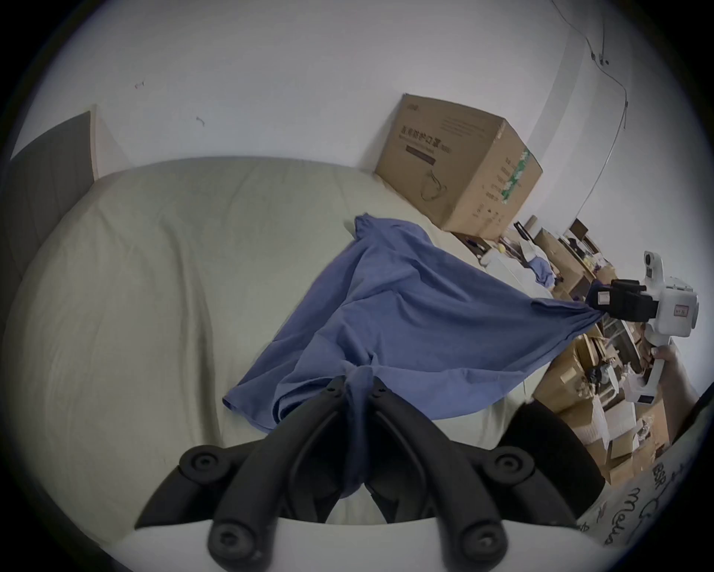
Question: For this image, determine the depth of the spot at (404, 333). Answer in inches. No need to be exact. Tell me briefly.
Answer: 12 inches or so.

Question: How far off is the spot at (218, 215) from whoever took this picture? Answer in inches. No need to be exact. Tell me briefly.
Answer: It's about 16 inches away.

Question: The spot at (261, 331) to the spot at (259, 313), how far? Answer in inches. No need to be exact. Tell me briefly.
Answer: The distance is about 1 inch.

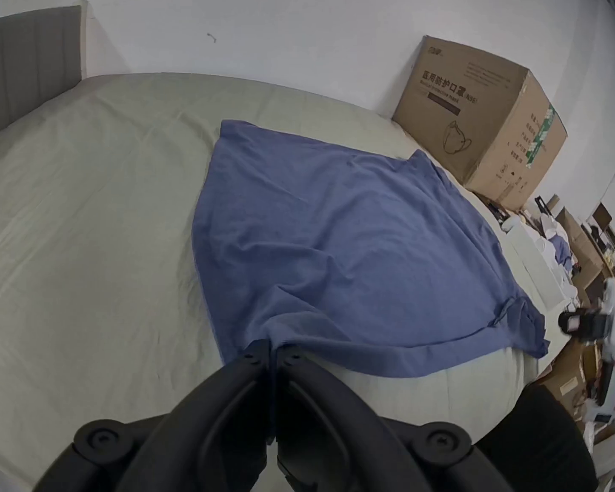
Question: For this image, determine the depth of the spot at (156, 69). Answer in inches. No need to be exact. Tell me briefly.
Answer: 28 inches or so.

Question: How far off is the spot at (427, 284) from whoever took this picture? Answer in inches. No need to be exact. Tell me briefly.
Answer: It's about 12 inches away.

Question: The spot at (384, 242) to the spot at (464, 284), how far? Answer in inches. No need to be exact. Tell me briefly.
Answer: The distance is about 6 inches.

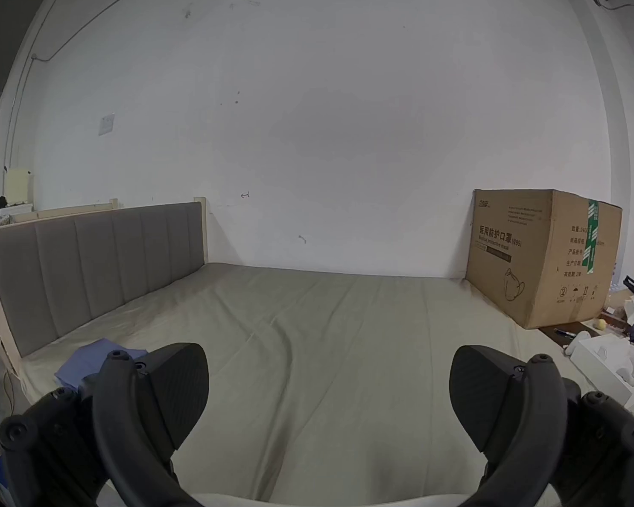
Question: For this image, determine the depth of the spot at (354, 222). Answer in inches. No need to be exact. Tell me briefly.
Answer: 49 inches or so.

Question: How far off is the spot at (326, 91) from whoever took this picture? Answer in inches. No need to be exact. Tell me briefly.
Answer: It's about 43 inches away.

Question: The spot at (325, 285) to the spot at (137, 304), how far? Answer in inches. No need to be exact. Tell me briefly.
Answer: The distance is about 32 inches.

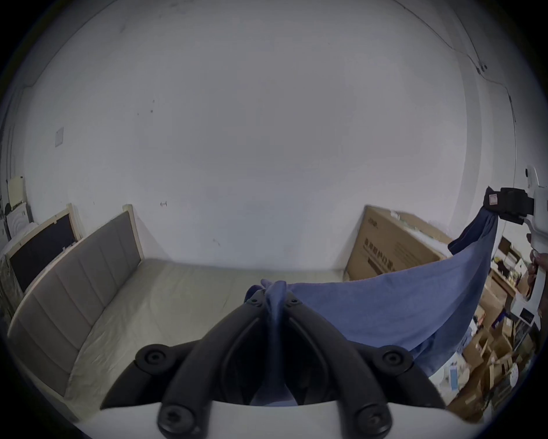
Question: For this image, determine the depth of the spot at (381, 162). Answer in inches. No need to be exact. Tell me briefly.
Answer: 35 inches or so.

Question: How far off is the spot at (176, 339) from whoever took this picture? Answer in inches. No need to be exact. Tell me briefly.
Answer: It's about 20 inches away.

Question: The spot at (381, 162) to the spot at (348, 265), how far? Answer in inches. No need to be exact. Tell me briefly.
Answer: The distance is about 29 inches.

